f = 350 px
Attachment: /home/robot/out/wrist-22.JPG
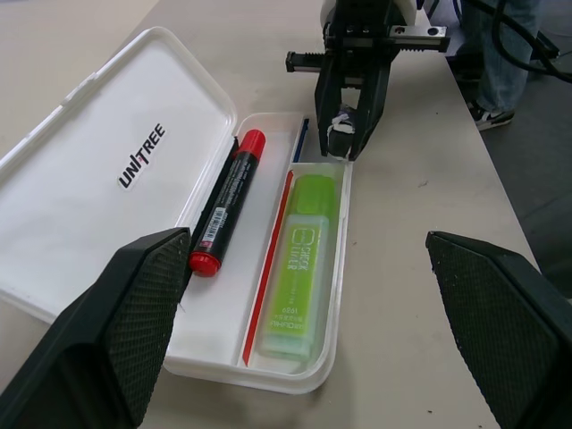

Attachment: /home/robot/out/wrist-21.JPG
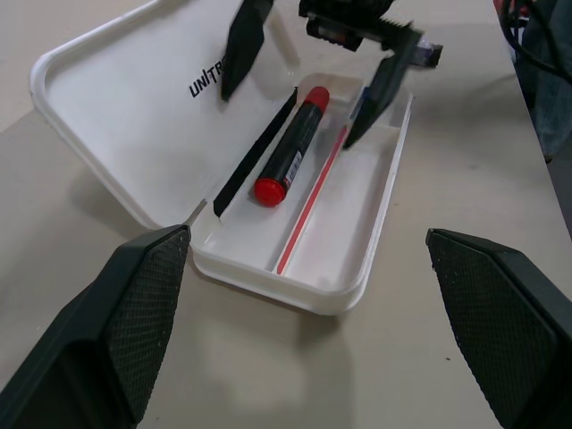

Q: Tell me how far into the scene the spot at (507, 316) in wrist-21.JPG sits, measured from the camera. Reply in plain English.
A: I'd estimate 67 mm.
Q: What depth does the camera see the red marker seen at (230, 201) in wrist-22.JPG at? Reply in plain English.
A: Approximately 218 mm.
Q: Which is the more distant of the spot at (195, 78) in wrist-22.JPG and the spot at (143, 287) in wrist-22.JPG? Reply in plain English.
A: That's the spot at (195, 78) in wrist-22.JPG.
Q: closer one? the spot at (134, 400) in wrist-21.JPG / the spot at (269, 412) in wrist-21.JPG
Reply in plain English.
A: Pretty sure it's the spot at (134, 400) in wrist-21.JPG.
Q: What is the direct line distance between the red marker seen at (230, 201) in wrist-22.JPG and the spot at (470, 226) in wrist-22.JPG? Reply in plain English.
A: About 140 mm.
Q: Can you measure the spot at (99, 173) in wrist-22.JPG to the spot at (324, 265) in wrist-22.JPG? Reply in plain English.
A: Roughly 120 mm.
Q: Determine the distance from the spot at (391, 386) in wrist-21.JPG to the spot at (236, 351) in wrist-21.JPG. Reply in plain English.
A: Close to 62 mm.
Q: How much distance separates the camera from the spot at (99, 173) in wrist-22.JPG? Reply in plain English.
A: The camera is 166 mm from the spot at (99, 173) in wrist-22.JPG.
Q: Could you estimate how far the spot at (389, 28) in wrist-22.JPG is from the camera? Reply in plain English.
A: It's 219 mm away.
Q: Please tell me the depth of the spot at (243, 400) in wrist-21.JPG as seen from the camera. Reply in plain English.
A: Roughly 131 mm from the viewpoint.
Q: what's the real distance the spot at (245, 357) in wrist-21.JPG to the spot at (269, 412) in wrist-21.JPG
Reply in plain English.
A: My estimate is 23 mm.
